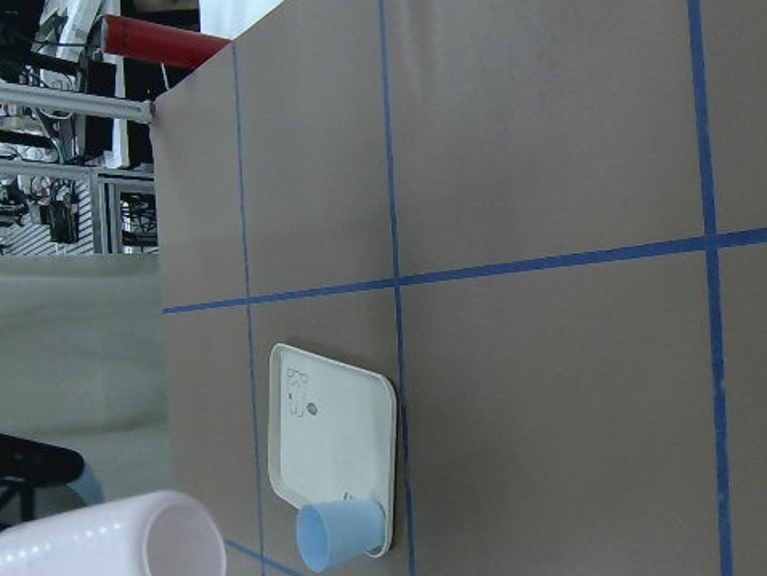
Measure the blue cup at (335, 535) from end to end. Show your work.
True size ≈ 10.2 cm
Edge pixels: (297, 540), (384, 529)
Size in pixels = √((384 - 297)² + (540 - 529)²) = 88 px
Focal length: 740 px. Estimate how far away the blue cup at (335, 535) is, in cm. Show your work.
Distance from the camera = focal length · true size / size in pixels = 740 · 10.2 / 88 = 85.8 cm
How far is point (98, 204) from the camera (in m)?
1.97
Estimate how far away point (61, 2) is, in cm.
230.9
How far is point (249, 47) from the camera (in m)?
1.10
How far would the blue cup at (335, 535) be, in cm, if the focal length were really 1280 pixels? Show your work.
Distance from the camera = focal length · true size / size in pixels = 1280 · 10.2 / 88 = 148.4 cm
